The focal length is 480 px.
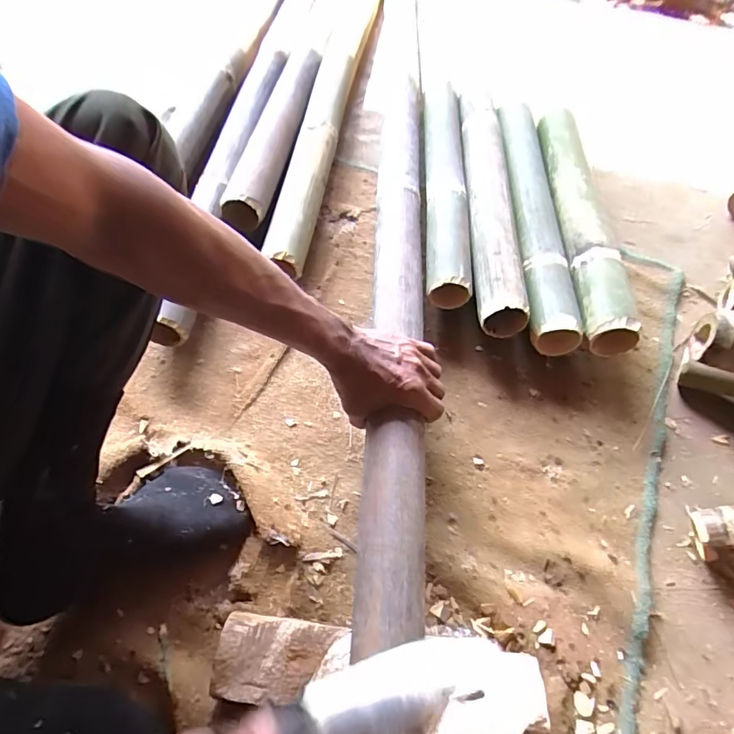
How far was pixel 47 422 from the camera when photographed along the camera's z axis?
40.6 centimetres

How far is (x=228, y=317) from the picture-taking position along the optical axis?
420 millimetres

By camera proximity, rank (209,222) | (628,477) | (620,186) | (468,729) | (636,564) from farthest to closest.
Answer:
1. (620,186)
2. (628,477)
3. (636,564)
4. (468,729)
5. (209,222)

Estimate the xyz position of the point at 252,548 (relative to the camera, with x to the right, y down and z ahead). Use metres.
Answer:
(-0.128, 0.202, 0.529)

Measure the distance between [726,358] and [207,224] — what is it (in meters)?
0.521

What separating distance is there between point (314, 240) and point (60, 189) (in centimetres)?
51.0

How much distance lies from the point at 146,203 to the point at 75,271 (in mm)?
95

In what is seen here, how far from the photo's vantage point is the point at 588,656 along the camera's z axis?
483mm

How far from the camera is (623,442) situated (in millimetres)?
607

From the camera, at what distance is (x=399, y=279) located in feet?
2.027

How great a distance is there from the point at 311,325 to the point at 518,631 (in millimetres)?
375

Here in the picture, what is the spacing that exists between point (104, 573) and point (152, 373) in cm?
25.1

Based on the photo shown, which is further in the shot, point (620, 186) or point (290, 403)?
point (620, 186)

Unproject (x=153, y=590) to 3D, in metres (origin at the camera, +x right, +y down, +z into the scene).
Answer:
(-0.227, 0.237, 0.505)

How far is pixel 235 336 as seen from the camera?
666 millimetres

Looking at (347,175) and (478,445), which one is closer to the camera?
(478,445)

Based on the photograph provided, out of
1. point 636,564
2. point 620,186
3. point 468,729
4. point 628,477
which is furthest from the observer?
point 620,186

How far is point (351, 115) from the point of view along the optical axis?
92.6 centimetres

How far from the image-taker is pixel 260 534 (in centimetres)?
51.5

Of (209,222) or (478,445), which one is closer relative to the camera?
(209,222)

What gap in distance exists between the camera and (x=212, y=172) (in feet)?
2.392

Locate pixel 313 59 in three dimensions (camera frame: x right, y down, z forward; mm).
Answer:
(-96, -551, 852)

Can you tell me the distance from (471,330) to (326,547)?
347 millimetres
